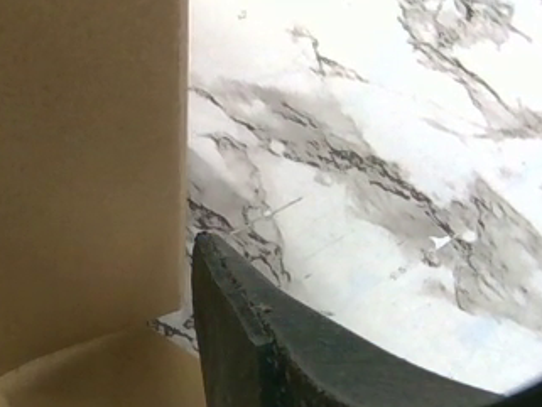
1. Please tell me the depth of the spot at pixel column 476, row 29 as seen from the camera.
A. 292mm
B. 566mm
A
2. Report the depth value at the spot at pixel column 522, row 369.
A. 1226mm
B. 705mm
C. 405mm
D. 233mm
D
3. Need depth of the spot at pixel column 384, row 31 from the camera.
A. 526mm
B. 1750mm
C. 959mm
D. 288mm
D
4. Please tell me whether the spot at pixel column 520, row 293 or the spot at pixel column 2, row 186 is farther from the camera.
A. the spot at pixel column 2, row 186
B. the spot at pixel column 520, row 293
B
5. Could you tell me how far apart the spot at pixel column 512, row 235 and the spot at pixel column 384, row 31 really are?
A. 158mm
B. 89mm
C. 281mm
D. 501mm
B
6. How far back from the lens is the spot at pixel column 512, row 235?
A. 356mm
B. 180mm
C. 128mm
D. 253mm
D
7. what depth is the spot at pixel column 176, row 276 at
A. 48mm
B. 190mm
C. 377mm
D. 95mm
B
